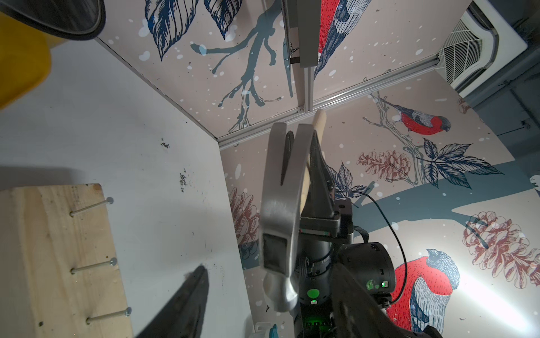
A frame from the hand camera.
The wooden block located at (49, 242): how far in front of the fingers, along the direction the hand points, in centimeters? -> 6.5 centimeters
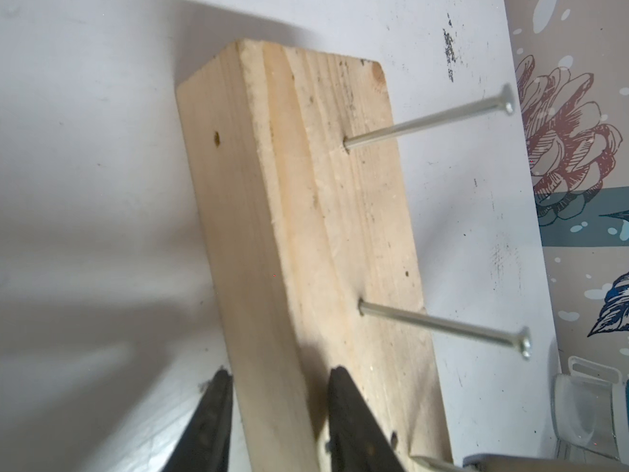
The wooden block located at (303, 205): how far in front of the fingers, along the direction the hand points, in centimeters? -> 2.0 centimeters
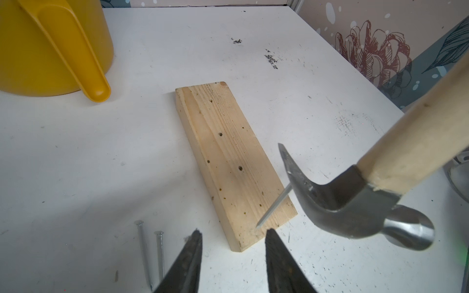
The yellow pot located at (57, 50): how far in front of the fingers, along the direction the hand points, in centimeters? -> 10.4 centimeters
